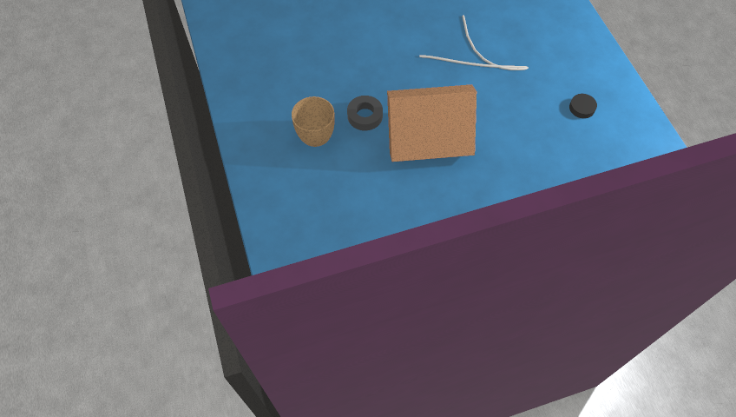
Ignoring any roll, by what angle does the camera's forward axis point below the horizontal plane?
62 degrees
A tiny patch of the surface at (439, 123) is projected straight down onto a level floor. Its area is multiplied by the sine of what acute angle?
32 degrees
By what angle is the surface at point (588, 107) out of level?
0 degrees
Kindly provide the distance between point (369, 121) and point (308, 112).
10.6 cm
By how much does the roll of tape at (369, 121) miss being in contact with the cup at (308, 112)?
3.0 cm
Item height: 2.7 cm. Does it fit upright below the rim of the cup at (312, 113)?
yes
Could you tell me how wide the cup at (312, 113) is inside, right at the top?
6.7 cm
